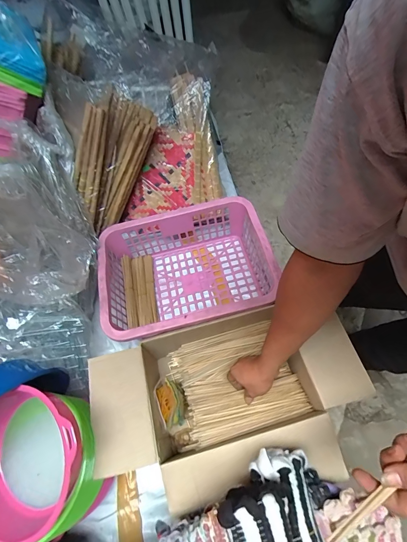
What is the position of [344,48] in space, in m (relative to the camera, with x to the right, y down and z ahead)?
(0.097, -0.153, 0.192)

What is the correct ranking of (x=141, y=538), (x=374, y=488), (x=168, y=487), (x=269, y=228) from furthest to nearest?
(x=269, y=228) → (x=141, y=538) → (x=168, y=487) → (x=374, y=488)

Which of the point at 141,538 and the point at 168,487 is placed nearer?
the point at 168,487

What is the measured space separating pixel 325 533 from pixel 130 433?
32.0cm

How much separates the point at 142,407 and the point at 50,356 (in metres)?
0.239

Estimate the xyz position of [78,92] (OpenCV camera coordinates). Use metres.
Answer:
(-0.274, -0.392, 0.612)

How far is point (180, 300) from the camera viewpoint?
76.3cm

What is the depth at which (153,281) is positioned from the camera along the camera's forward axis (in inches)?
31.20

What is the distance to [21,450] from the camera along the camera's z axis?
488 millimetres

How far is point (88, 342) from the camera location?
622mm

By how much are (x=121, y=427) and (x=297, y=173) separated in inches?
55.47

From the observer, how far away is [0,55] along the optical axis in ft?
1.640

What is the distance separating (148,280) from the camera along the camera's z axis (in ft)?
2.572

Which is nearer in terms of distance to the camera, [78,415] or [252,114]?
[78,415]

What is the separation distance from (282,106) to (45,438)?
6.482ft

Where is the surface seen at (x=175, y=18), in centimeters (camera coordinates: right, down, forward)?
(-11.2, -99.4, 109.8)

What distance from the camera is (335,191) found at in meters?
0.254

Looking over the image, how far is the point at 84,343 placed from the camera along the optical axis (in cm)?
61.8

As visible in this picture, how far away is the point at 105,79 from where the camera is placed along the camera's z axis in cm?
74.4

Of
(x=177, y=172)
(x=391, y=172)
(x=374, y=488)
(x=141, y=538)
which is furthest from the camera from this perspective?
(x=177, y=172)

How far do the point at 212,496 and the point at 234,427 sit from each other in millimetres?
112

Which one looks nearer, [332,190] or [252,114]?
[332,190]

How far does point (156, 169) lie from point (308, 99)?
1465mm
